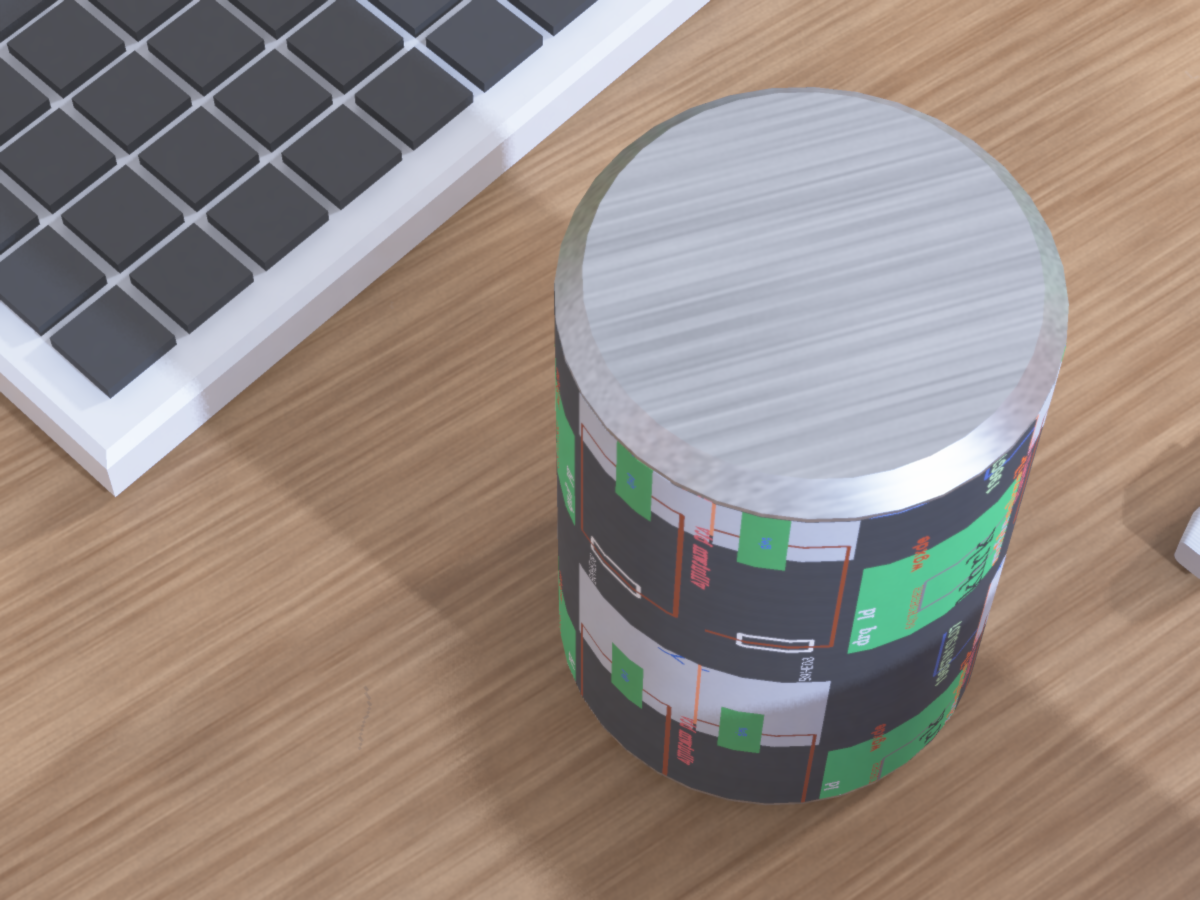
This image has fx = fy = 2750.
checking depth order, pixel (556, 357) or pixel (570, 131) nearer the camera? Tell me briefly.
Checking pixel (556, 357) against pixel (570, 131), the one with less depth is pixel (556, 357).

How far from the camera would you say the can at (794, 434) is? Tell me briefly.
The can at (794, 434) is at a depth of 37.9 centimeters.

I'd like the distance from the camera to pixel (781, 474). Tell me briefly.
From the viewpoint of this photo, pixel (781, 474) is 37.6 centimeters away.

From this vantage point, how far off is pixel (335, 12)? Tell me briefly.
Pixel (335, 12) is at a depth of 53.3 centimeters.

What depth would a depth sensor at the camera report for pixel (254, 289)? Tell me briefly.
Looking through the camera, pixel (254, 289) is about 50.5 centimeters away.

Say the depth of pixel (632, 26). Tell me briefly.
Pixel (632, 26) is at a depth of 53.7 centimeters.

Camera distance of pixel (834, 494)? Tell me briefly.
In camera coordinates, pixel (834, 494) has a depth of 37.6 centimeters.

